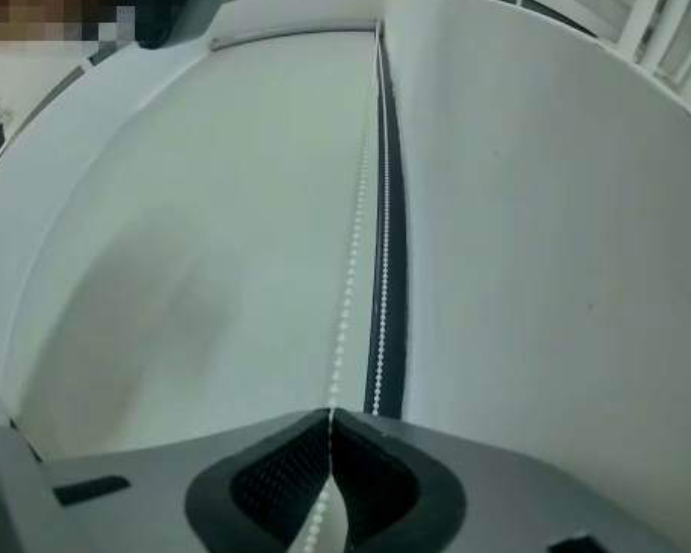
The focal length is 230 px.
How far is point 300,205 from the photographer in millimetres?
271

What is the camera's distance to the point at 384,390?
0.19 metres

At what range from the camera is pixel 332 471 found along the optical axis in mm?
89

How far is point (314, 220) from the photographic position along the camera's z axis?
0.858ft

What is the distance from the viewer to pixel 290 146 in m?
0.32

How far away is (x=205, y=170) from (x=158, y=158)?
0.15m

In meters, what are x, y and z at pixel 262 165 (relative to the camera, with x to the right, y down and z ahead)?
(-0.116, -0.161, 0.305)

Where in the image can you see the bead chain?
(355,250)

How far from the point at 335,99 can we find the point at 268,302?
41.4 cm

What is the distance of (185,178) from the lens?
0.30 metres

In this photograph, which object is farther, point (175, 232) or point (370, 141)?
point (370, 141)

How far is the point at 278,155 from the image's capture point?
0.32 m

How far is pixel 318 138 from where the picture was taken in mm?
331

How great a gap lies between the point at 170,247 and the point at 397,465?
321 mm

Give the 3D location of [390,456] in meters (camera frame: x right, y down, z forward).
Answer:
(0.015, 0.058, 0.061)

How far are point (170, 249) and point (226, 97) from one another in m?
0.43

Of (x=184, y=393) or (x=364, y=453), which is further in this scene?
(x=184, y=393)

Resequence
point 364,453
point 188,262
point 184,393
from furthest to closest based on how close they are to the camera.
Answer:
1. point 188,262
2. point 184,393
3. point 364,453
